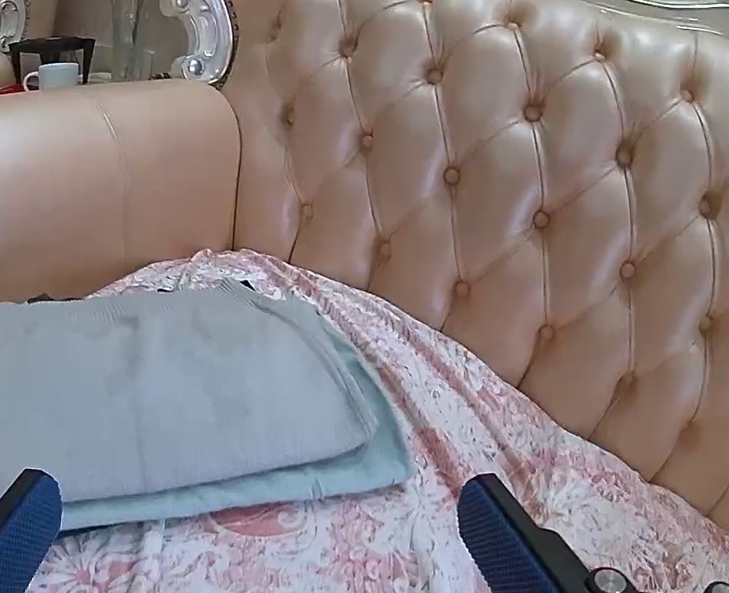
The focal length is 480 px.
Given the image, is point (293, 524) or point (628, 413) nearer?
point (293, 524)

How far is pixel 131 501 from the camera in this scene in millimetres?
235

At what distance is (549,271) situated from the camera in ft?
1.957

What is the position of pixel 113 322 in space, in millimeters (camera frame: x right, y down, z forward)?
(-193, 19, 336)

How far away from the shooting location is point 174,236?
2.109ft

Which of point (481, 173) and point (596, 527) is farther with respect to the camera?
point (481, 173)

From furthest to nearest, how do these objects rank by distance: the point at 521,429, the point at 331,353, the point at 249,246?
the point at 249,246, the point at 521,429, the point at 331,353

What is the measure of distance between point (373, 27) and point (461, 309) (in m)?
0.413

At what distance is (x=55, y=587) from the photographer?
19.7 cm

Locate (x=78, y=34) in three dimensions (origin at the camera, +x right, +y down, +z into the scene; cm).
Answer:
(-82.8, -85.1, 114.2)

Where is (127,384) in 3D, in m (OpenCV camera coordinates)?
(-0.156, 0.058, 0.287)

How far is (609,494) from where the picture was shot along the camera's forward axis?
489 mm

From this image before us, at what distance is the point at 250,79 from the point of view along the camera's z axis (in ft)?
2.284

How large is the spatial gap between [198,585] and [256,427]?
0.369ft

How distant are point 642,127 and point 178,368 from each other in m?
0.602

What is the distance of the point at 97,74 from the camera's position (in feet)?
3.689

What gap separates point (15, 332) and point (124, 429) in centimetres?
13.2

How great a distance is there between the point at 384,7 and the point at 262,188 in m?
0.338

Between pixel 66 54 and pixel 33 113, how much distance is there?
92.5 cm

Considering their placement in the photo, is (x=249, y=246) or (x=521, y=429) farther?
(x=249, y=246)

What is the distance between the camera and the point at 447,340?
65.5 centimetres

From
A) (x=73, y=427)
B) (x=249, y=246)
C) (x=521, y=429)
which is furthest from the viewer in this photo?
(x=249, y=246)

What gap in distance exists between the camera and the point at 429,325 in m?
0.679
